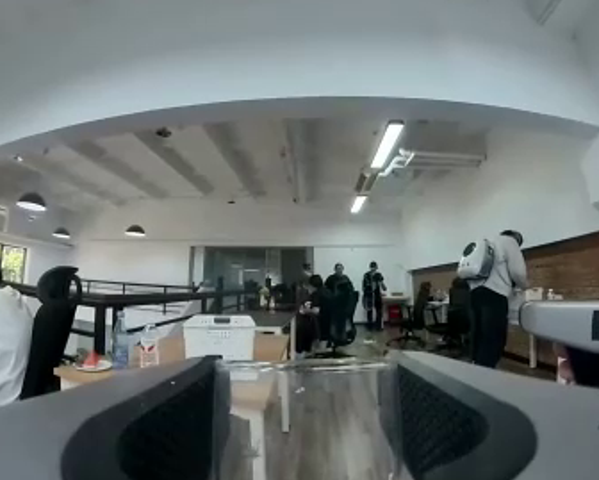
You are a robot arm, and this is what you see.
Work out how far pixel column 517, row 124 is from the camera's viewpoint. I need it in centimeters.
The estimated depth of pixel column 517, row 124 from the camera is 149 cm.
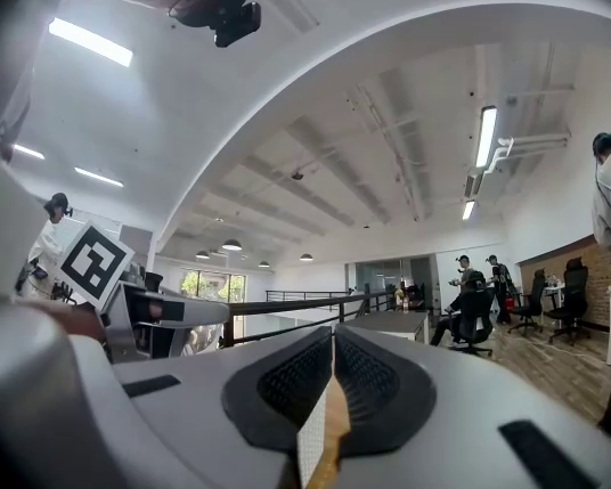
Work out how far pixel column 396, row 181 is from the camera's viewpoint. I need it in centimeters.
The estimated depth of pixel column 396, row 181 from the camera is 356 cm.
